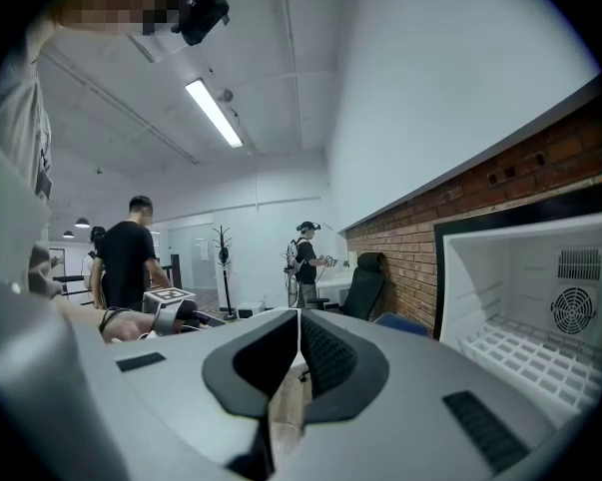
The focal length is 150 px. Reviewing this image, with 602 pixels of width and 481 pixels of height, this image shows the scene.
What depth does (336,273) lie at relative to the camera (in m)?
2.19

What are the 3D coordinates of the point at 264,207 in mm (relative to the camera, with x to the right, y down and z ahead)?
(-692, -627, 2752)

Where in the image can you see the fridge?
[535, 311]

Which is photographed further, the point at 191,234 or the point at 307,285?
the point at 191,234

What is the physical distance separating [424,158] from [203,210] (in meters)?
3.48

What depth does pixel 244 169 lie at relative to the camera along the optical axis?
2.77m

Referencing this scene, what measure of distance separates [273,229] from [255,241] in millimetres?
419

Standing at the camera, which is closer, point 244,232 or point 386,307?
point 386,307

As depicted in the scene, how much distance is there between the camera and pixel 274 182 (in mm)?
2737

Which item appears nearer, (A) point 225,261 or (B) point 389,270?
(B) point 389,270

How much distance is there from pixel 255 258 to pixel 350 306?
1.95 m

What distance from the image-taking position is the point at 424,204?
0.66m

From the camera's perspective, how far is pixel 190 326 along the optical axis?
0.17 meters

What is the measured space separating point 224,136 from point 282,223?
1.68 m

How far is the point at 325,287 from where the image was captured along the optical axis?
164.9 cm

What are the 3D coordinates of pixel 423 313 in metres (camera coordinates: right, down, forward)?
(0.719, 0.434, 0.698)

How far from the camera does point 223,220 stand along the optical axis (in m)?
2.79

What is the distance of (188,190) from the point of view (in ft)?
9.28
